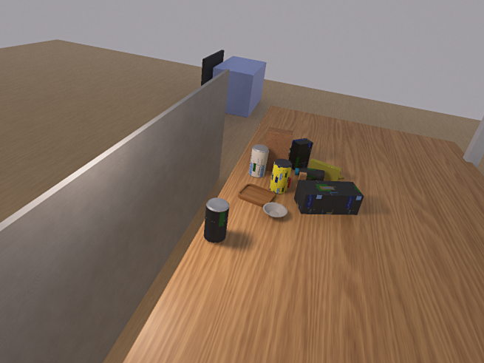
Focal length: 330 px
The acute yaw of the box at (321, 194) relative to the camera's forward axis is 79 deg.
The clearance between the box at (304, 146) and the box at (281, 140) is 0.03 metres.
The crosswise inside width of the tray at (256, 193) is 0.09 metres.
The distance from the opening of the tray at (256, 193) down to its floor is 0.01 metres.
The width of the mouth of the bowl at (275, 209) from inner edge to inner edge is 0.07 metres.
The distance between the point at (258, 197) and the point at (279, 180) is 0.10 metres.
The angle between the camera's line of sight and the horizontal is 31 deg.
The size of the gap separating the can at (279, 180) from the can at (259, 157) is 0.07 metres.
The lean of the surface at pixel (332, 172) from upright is 1 deg.
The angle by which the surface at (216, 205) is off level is 1 deg.
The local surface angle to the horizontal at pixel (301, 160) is 90 deg.
